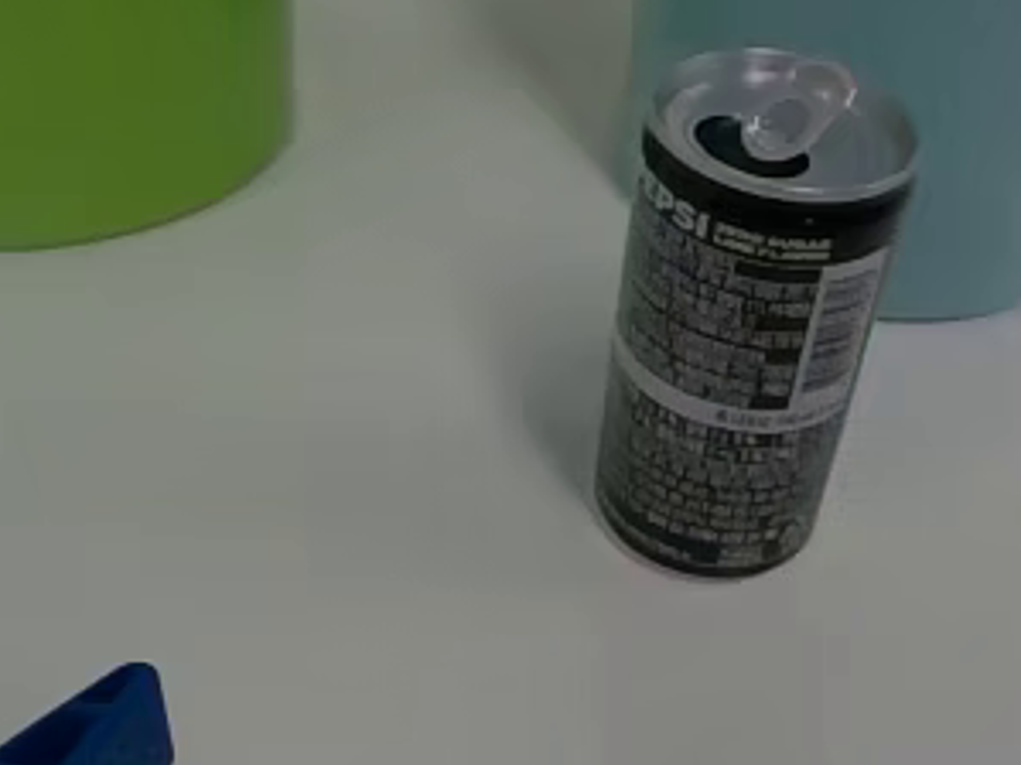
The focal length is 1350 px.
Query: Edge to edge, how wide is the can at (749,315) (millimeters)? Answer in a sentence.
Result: From the image, the width of the can at (749,315) is estimated at 50mm.
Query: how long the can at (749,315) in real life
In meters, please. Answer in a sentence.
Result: The length of the can at (749,315) is about 0.112m.
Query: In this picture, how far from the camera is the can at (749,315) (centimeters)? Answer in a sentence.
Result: The distance from the camera to the can at (749,315) is 24.8cm.
